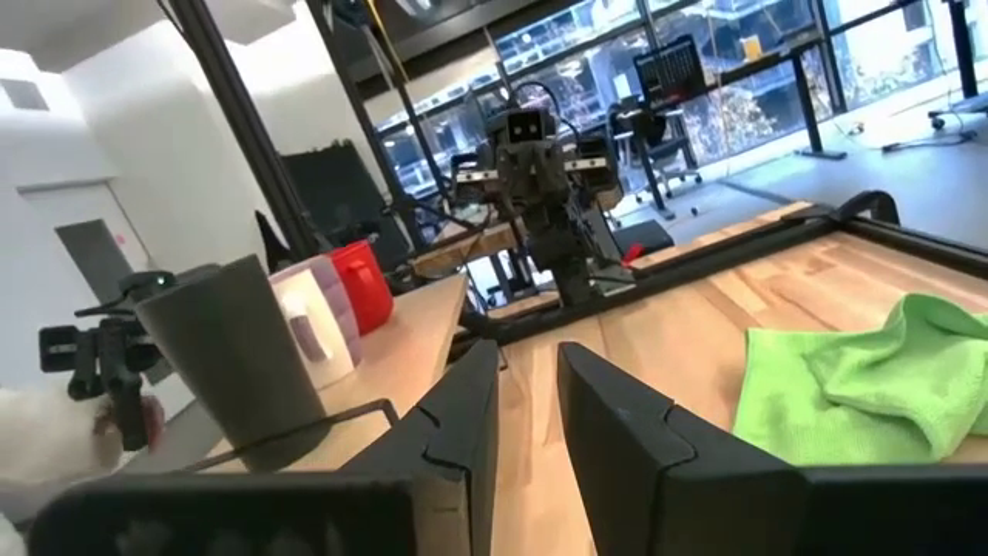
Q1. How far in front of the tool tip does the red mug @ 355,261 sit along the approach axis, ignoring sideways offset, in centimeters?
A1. 40.4 cm.

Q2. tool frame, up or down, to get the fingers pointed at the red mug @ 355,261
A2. Down.

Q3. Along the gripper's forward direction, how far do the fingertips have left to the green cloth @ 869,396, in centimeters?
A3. 19.9 cm.

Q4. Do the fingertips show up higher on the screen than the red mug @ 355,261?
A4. No.

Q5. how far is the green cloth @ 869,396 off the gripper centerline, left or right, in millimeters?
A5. Right by 251 mm.

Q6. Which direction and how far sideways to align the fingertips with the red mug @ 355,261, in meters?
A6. Left by 0.155 m.

